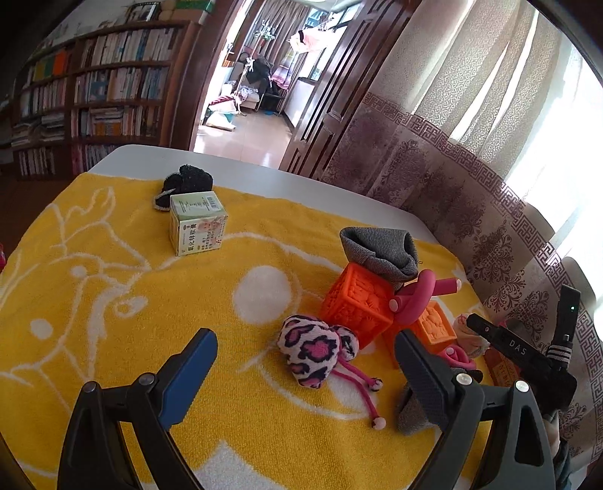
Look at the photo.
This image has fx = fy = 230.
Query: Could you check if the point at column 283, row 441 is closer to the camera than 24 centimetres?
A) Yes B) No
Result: A)
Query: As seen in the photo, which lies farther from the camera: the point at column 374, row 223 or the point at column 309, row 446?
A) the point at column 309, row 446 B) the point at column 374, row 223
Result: B)
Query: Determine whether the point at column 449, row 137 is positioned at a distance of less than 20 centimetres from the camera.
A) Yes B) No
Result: B)
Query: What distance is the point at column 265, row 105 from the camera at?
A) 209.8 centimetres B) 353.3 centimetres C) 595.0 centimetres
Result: B)
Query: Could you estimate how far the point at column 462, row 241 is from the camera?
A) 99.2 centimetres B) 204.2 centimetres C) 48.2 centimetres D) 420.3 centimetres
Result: C)
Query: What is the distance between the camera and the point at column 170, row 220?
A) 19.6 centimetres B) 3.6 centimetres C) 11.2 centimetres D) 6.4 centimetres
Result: A)
